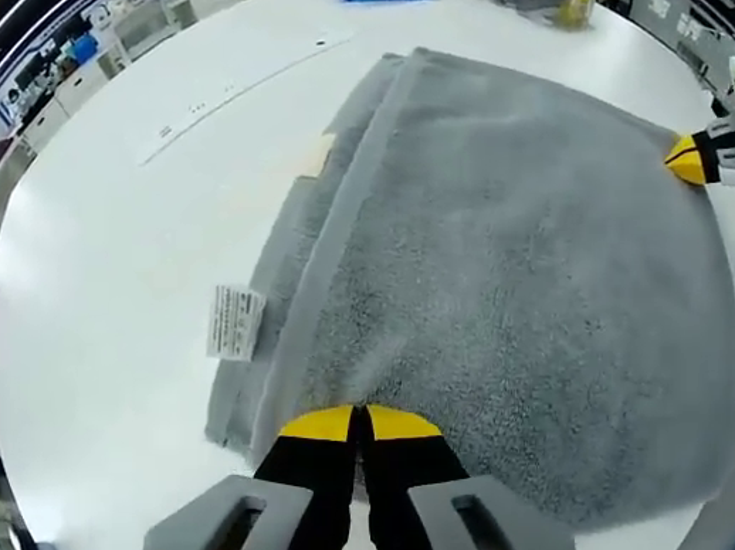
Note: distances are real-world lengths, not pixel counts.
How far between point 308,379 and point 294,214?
9.0 centimetres

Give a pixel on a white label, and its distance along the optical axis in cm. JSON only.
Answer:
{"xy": [236, 322], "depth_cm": 12.4}

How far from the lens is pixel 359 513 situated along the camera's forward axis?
9.7 cm

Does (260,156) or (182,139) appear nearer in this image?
(260,156)

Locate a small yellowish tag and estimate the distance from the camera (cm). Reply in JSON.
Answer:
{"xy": [314, 156], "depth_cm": 18.6}

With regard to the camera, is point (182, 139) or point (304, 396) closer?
point (304, 396)

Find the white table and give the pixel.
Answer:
(112, 210)

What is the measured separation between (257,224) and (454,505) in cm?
16.7

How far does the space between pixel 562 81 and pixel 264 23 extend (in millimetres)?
468

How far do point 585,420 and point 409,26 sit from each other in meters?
0.436

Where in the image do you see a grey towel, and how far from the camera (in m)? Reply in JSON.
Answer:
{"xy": [495, 251], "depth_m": 0.137}

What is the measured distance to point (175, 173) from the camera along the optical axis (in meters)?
0.201

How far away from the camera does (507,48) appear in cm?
25.5

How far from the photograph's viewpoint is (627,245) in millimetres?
130

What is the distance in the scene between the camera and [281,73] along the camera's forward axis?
250 mm

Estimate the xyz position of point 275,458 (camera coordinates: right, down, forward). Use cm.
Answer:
(-2.6, 5.3, 7.2)

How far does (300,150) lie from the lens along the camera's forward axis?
0.630 feet

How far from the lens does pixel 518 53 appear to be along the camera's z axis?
0.250 meters

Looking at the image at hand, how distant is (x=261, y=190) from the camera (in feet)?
0.590

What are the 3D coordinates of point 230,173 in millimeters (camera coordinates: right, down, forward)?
(-98, -72, 190)

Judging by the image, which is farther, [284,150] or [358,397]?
[284,150]
